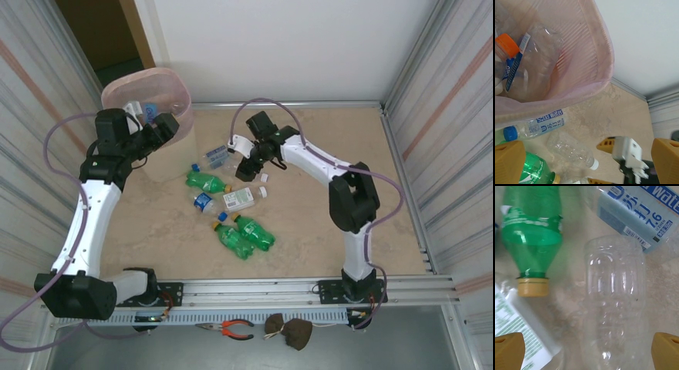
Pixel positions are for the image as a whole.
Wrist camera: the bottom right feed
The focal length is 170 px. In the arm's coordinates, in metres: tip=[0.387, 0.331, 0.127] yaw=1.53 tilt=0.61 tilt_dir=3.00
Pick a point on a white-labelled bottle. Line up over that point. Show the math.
White-labelled bottle: at (500, 318)
Going straight down, the gripper lands at: (581, 319)
Error right in the picture ~ -0.078 m
Error up in the picture ~ 0.004 m
Picture right, in the arm's axes = (cos(yaw), sin(yaw)) = (cos(1.53), sin(1.53)) = (0.041, 0.999)
Picture up, in the arm's axes = (-sin(yaw), cos(yaw)) = (-0.999, 0.041)
Move = error right * picture right + error up * picture up = -0.078 * (0.041, 0.999) + 0.004 * (-0.999, 0.041) = (-0.007, -0.078) m
Target = tip + move = (0.387, 0.331) + (-0.007, -0.078) = (0.380, 0.253) m
Distance to move = sqrt((-0.007)**2 + (-0.078)**2) = 0.078 m
Lined up before moving (within 0.02 m)? 0.078 >= 0.02, so no
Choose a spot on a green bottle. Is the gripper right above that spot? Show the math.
Green bottle: at (533, 226)
Going straight down, the gripper lands at: (581, 319)
Error right in the picture ~ -0.047 m
Error up in the picture ~ 0.088 m
Picture right, in the arm's axes = (cos(yaw), sin(yaw)) = (cos(1.53), sin(1.53)) = (0.041, 0.999)
Picture up, in the arm's axes = (-sin(yaw), cos(yaw)) = (-0.999, 0.041)
Move = error right * picture right + error up * picture up = -0.047 * (0.041, 0.999) + 0.088 * (-0.999, 0.041) = (-0.090, -0.043) m
Target = tip + move = (0.387, 0.331) + (-0.090, -0.043) = (0.297, 0.288) m
Distance to move = sqrt((-0.090)**2 + (-0.043)**2) = 0.100 m
Lined up (within 0.02 m)? 0.100 >= 0.02, so no
